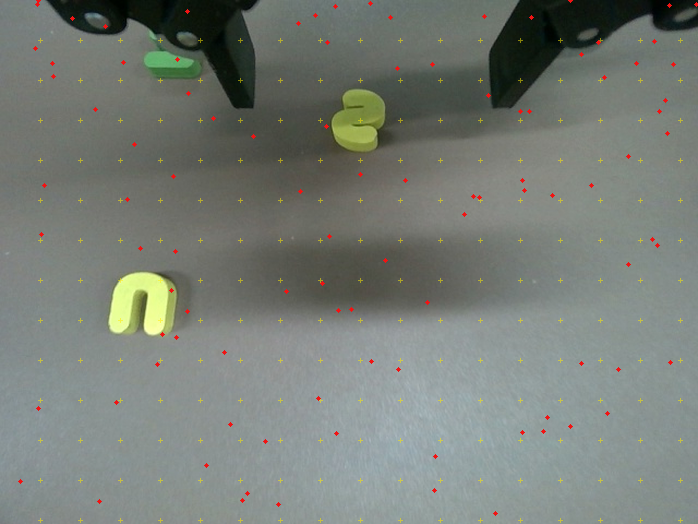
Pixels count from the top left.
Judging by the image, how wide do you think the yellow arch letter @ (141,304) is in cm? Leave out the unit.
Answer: 2.5
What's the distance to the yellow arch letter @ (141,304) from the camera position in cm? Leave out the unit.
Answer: 17.0
